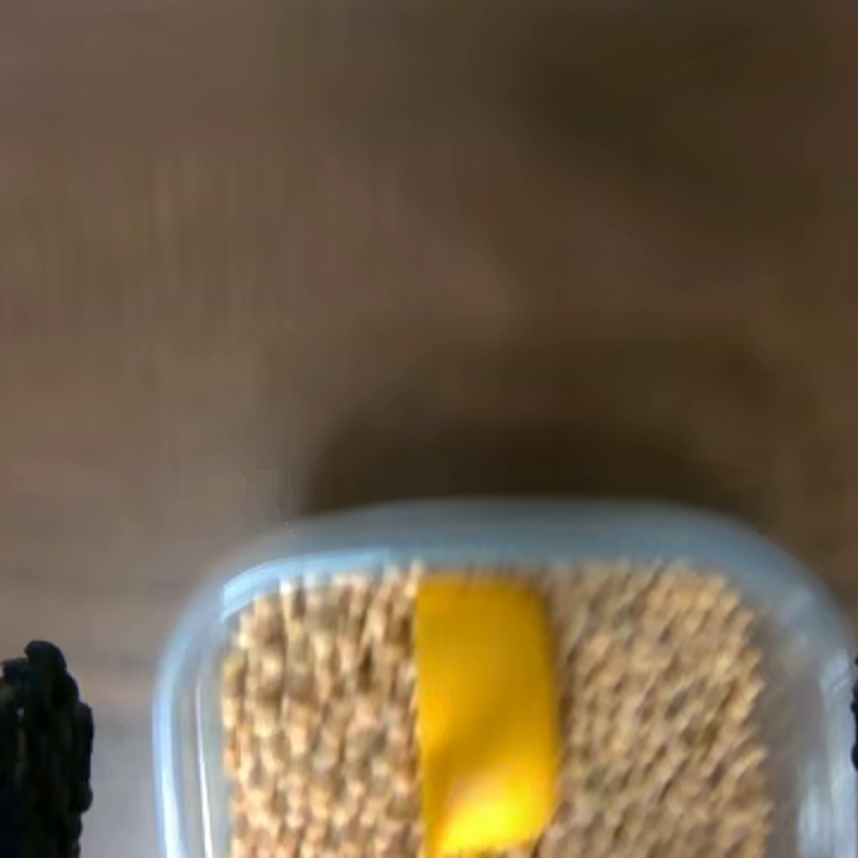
### What's the move from fingertips to the tan beans, per gripper axis? Answer in a sentence.
Head 3.2 cm left, 7.1 cm down and 6.9 cm forward.

### How far ahead of the fingertips is the yellow scoop, measured along the gripper's pointing direction? Tell me briefly.
5.4 cm.

### Q: lateral offset of the yellow scoop from the end effector's fingertips. Tell me briefly.
Roughly 0.8 cm right for the yellow scoop.

